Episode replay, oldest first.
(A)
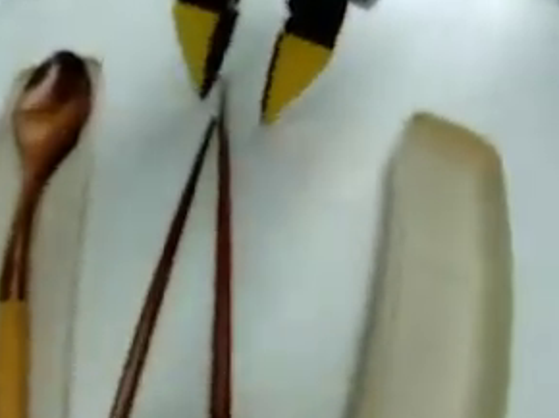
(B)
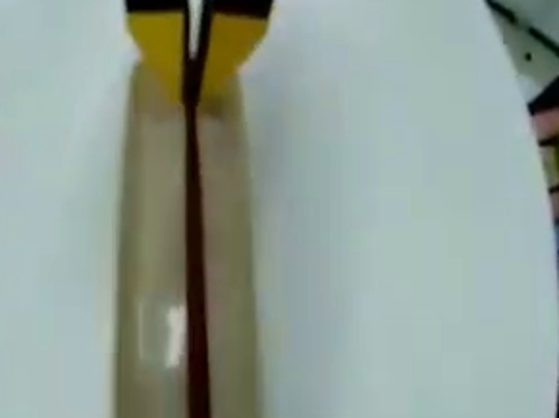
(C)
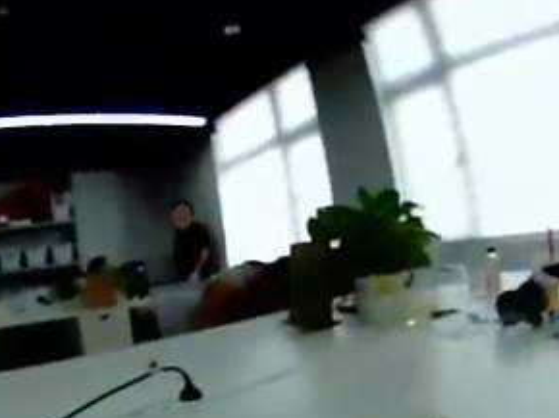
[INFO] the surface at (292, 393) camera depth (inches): 22.4
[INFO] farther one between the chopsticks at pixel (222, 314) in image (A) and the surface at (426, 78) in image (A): surface at (426, 78) in image (A)
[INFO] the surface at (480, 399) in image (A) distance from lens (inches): 5.1
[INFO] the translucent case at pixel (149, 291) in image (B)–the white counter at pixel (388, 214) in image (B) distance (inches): 4.6
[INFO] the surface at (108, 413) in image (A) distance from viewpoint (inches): 4.3
